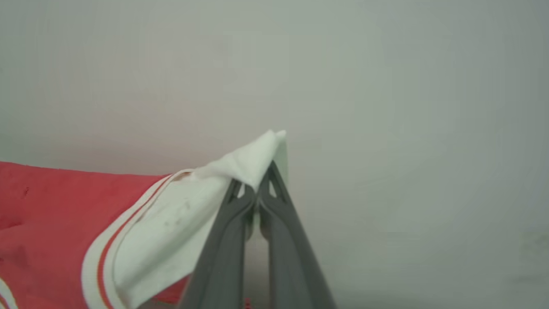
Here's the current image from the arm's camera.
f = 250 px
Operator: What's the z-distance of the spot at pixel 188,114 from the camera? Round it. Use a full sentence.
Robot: The distance between the lens and the spot at pixel 188,114 is 11 inches.
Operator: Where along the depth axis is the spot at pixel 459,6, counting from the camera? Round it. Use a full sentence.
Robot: Along the camera's viewing axis, the spot at pixel 459,6 is 8 inches out.
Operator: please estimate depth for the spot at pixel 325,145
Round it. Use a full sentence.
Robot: From the lens, the spot at pixel 325,145 is about 11 inches away.
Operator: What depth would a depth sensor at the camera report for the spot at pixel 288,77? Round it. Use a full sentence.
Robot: The spot at pixel 288,77 has a depth from the camera of 10 inches.
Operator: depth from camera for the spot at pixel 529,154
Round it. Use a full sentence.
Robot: Measured from the camera, the spot at pixel 529,154 is 11 inches away.
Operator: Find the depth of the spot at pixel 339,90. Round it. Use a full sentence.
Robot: In camera coordinates, the spot at pixel 339,90 has a depth of 10 inches.
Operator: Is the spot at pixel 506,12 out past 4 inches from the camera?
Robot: yes
